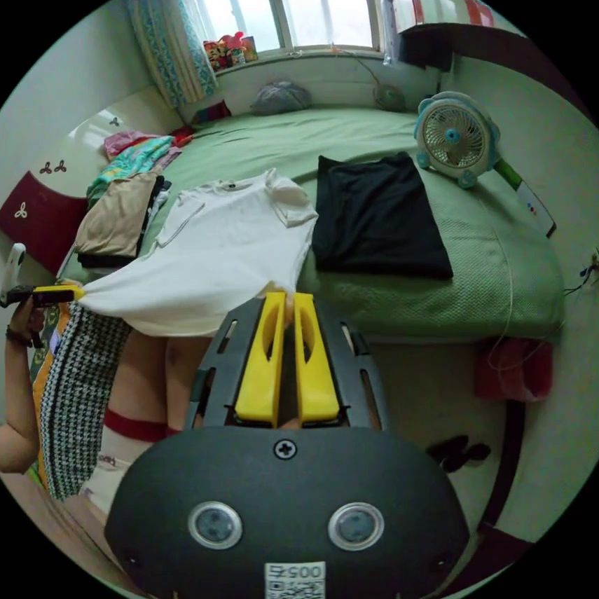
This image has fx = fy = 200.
Question: Check which of the surface at <238, 167> and the surface at <437, 188> is farther from the camera.
Answer: The surface at <238, 167>.

Question: Check which of the surface at <292, 223> and the surface at <428, 436> is farther from the camera.
Answer: The surface at <428, 436>.

Question: Check which of the surface at <153, 148> and the surface at <412, 438> is farther from the camera.
Answer: The surface at <153, 148>.

